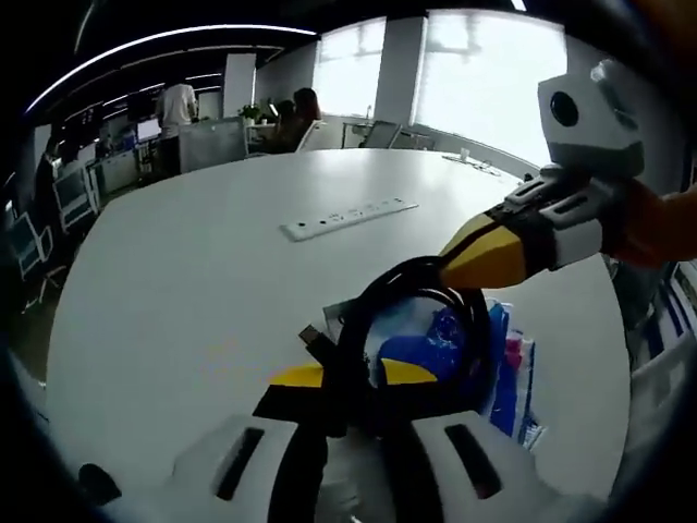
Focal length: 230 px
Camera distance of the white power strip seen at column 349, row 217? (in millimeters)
Approximately 378 millimeters.
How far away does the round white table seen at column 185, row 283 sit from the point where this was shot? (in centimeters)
About 21.3 centimeters.
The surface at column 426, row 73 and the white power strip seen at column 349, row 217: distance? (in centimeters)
About 285.7 centimeters.
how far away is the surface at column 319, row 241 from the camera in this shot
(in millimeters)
Looks like 313 millimeters.
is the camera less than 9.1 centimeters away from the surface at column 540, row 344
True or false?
False.
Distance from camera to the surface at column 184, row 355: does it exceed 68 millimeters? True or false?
True.
